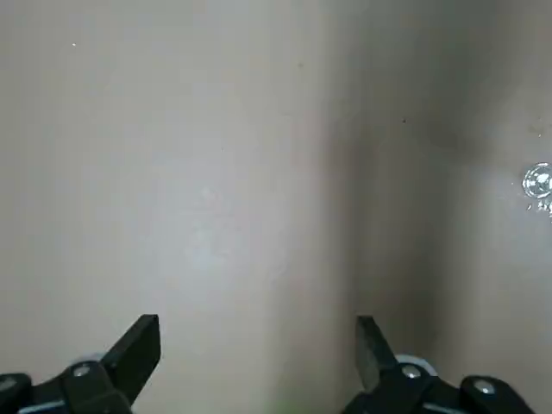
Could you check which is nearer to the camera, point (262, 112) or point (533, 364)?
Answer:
point (262, 112)
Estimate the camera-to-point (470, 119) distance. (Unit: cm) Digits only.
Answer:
54.3
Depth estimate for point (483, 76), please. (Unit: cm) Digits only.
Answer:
52.9
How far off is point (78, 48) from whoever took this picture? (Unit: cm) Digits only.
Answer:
52.6
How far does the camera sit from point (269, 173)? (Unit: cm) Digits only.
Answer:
56.5
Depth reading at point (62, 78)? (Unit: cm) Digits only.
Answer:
53.6
